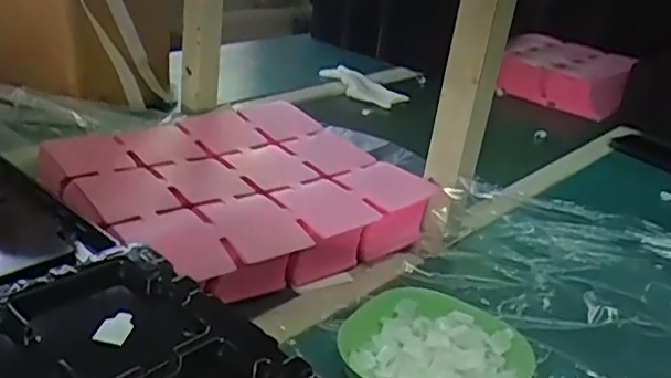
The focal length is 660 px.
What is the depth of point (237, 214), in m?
0.690
